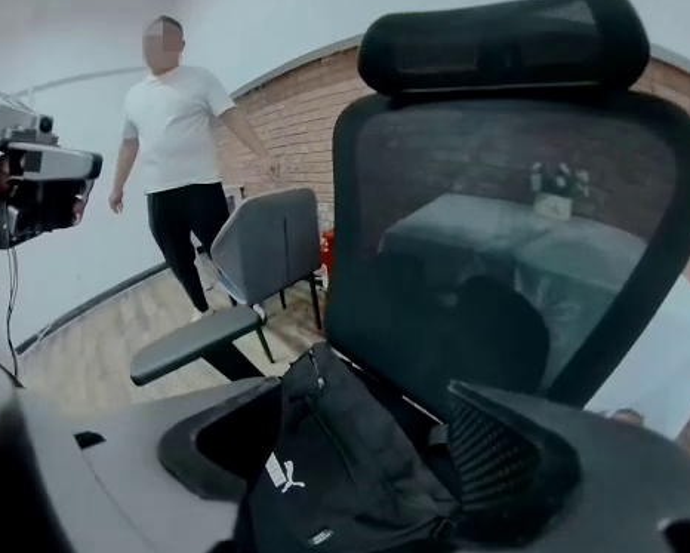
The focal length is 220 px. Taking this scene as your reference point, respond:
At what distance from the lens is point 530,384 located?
187 millimetres

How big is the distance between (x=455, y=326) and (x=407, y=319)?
0.07 metres

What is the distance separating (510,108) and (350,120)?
248 millimetres

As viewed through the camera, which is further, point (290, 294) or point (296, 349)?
point (290, 294)

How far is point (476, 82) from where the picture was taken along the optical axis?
182 millimetres

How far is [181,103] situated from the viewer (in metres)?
0.68

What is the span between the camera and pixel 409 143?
27.0cm

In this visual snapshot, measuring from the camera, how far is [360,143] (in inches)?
12.93

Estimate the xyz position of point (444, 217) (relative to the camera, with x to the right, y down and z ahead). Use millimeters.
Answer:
(121, -72, 252)

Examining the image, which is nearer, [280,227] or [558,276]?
[558,276]

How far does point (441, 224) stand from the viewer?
0.26m

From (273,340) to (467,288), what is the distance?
1.17 m

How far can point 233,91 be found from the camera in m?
1.12

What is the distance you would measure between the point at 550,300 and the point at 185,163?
1237 millimetres

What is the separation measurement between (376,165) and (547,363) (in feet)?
1.11

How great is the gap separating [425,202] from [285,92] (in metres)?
1.34

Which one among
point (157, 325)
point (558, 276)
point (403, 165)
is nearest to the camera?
point (558, 276)

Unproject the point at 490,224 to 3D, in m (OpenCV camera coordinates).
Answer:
(0.157, -0.056, 0.212)

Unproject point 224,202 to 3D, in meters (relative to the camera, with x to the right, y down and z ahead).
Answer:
(-0.631, -0.383, 1.067)

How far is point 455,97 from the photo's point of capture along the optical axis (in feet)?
0.69

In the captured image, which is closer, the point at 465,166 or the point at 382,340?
the point at 465,166

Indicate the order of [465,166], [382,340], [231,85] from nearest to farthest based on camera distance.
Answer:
[465,166] → [382,340] → [231,85]

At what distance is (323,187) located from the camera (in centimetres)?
121.3
